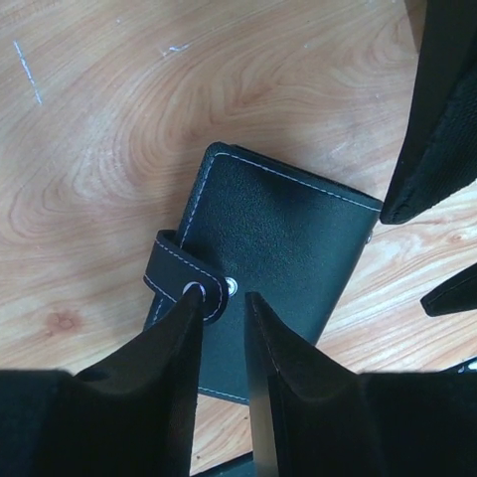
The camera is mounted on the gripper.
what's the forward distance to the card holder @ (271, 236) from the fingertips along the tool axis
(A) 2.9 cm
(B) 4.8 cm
A
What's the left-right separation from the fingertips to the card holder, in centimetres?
1.8 cm right
